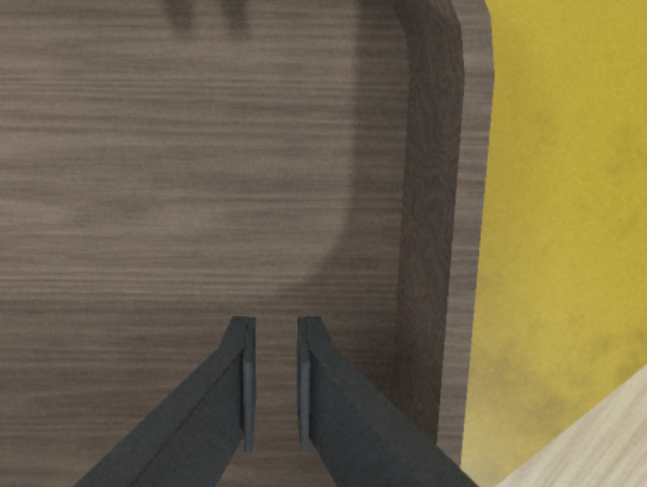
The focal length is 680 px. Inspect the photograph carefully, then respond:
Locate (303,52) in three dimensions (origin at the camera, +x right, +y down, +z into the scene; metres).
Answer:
(-0.007, -0.064, 0.227)

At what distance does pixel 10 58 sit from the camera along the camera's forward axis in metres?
0.22

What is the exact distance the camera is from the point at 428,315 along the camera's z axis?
7.91 inches

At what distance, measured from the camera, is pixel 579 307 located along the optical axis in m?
0.26

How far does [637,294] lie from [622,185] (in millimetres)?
43

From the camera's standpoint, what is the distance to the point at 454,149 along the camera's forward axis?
173 millimetres

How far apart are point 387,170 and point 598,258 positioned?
86 millimetres

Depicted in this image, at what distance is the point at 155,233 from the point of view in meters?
0.24

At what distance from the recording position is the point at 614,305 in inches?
10.29

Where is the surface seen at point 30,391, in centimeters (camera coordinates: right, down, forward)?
(-11.0, 5.5, 25.1)

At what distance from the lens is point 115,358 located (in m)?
0.25

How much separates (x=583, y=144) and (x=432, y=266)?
88mm

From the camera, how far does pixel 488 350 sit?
10.34 inches

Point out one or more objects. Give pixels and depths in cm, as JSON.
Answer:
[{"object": "bin", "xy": [144, 206], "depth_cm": 23.6}]
